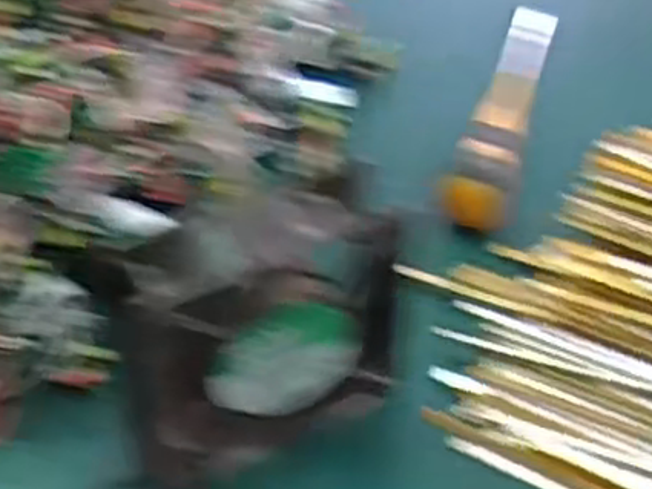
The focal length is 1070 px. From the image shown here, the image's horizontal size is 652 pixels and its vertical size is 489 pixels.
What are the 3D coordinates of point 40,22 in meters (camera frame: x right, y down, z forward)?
(-0.137, -0.107, 0.527)

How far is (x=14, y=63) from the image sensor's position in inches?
18.46

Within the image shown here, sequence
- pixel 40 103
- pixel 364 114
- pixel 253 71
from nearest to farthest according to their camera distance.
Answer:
pixel 40 103
pixel 253 71
pixel 364 114

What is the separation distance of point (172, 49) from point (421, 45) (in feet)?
1.344

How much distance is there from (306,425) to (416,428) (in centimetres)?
5.1

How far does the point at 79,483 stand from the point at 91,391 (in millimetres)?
44

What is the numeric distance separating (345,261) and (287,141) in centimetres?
19.9

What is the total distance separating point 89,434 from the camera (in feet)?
1.592

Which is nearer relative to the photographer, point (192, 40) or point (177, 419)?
point (177, 419)

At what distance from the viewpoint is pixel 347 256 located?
0.445 metres

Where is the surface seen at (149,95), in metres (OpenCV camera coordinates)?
(-0.090, -0.076, 0.560)

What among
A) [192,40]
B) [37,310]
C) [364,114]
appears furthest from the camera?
[364,114]

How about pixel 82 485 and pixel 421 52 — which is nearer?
pixel 82 485

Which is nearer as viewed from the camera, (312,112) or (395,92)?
(312,112)

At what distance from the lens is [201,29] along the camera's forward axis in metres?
0.567

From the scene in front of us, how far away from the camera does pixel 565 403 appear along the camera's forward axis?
0.490 meters

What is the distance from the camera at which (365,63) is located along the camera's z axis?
2.290ft

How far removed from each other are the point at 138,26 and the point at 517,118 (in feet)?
0.760

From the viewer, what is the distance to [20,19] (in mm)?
521

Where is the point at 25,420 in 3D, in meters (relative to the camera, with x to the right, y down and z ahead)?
(-0.134, 0.079, 0.489)

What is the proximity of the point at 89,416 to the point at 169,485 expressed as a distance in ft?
0.166

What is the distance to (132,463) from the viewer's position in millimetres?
475

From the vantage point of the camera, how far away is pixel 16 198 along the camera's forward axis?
0.511 m
